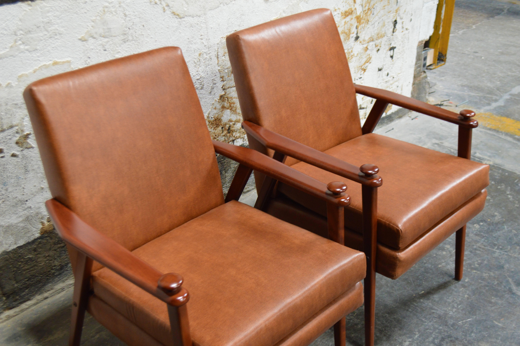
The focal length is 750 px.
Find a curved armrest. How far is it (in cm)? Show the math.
Pixel: (309, 154)
Opposite edges: (242, 126), (380, 184)
Size in pixels = sqrt((380 - 242)^2 + (184 - 126)^2) = 150 px
True size ≈ 42.6 cm
Distance = focal length * true size / size in pixels = 750 * 42.6 / 150 = 213.0 cm
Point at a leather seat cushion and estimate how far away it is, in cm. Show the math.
Pixel: (385, 254)
Opposite edges: (266, 210), (480, 212)
Size in pixels = sqrt((480 - 266)^2 + (212 - 210)^2) = 214 px
True size ≈ 62.6 cm
Distance = focal length * true size / size in pixels = 750 * 62.6 / 214 = 219.4 cm
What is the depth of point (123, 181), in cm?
199.6
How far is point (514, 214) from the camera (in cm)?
279.2
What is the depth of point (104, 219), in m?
1.967
